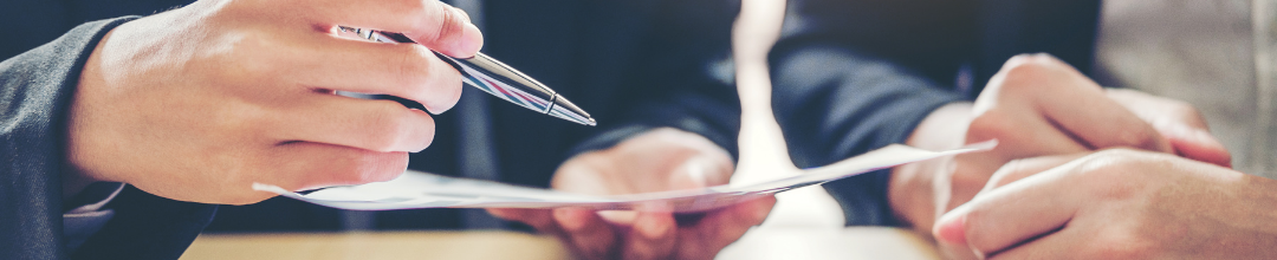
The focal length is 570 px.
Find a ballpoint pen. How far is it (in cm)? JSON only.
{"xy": [496, 80], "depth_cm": 21.7}
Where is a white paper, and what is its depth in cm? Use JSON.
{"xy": [549, 197], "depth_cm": 19.8}
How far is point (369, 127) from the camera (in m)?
0.21
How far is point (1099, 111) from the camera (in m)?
0.27
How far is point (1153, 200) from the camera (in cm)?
22.3
